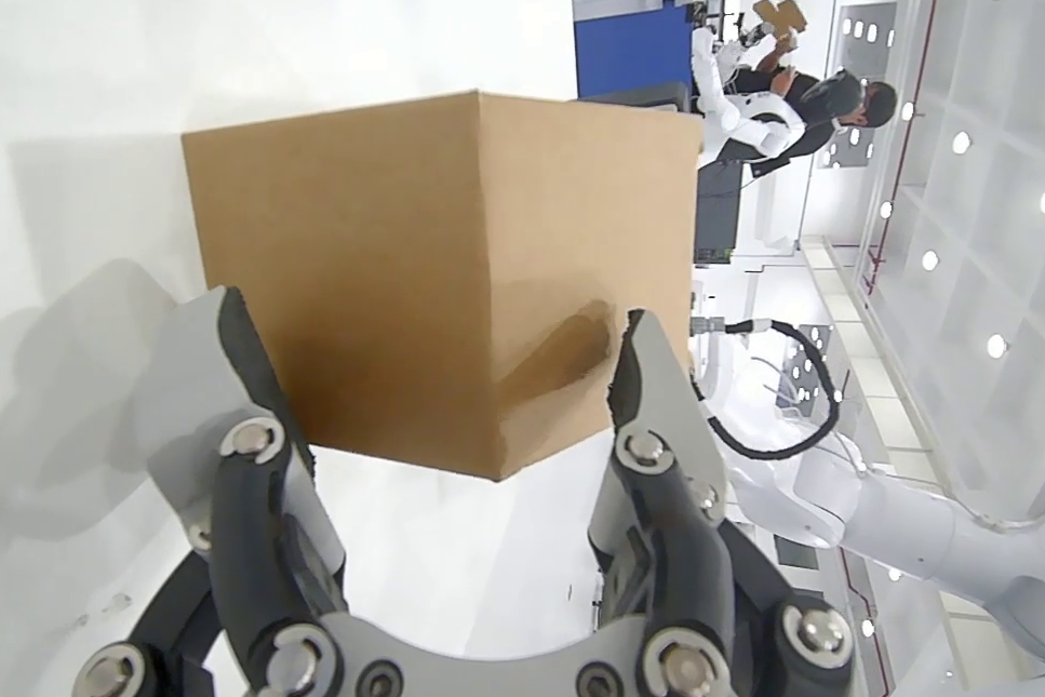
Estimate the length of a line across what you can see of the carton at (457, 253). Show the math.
Real span ≈ 7.9 cm
Edge pixels: (435, 97), (491, 480)
Apparent span = sqrt((491 - 435)^2 + (480 - 97)^2) = 387 px
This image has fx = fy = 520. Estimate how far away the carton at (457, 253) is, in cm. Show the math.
Distance = focal length * real span / apparent span = 520 * 7.9 / 387 = 10.6 cm
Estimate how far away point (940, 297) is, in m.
5.555
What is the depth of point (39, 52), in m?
0.093
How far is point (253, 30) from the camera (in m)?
0.143
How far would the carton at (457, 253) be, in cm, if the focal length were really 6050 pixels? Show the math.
Distance = focal length * real span / apparent span = 6050 * 7.9 / 387 = 123.5 cm
